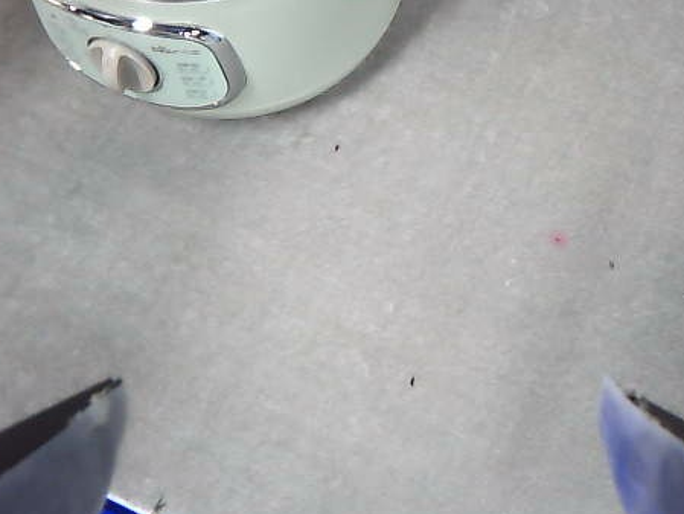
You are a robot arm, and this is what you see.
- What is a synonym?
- A synonym is a word that means the same, or nearly the same, as another word.
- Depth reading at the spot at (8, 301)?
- ~445 mm
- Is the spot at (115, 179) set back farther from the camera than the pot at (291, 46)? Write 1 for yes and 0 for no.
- 1
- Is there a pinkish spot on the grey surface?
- Yes, there's a small pinkish-red spot on the right side.
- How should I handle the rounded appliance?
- Make sure it's switched off and cool, then grip it firmly by its sides or handles without bumping the knob.
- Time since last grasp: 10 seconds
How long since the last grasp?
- 10 seconds
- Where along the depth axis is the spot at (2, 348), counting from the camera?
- ~436 mm
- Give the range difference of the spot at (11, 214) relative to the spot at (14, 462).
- ~370 mm
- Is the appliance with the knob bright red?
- No, it's a pale mint green.
